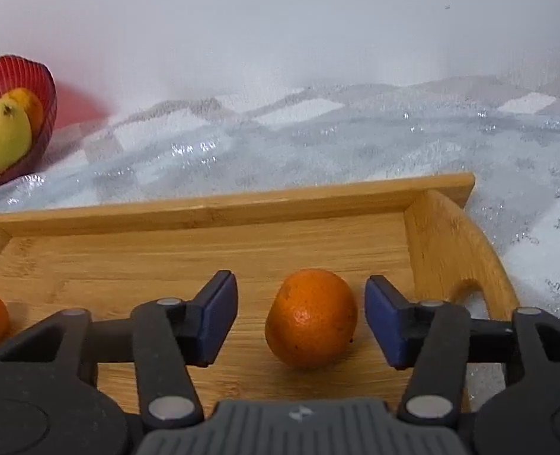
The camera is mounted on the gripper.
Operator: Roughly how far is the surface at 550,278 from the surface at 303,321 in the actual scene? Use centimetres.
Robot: 13.6 centimetres.
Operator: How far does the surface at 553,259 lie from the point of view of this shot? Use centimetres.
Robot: 20.9 centimetres.
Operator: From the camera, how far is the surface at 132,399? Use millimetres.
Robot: 188 millimetres.
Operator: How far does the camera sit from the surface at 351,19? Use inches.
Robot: 18.4 inches.
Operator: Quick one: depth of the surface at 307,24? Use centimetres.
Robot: 47.8 centimetres.
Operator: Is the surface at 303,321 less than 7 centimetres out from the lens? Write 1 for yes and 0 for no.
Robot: 0
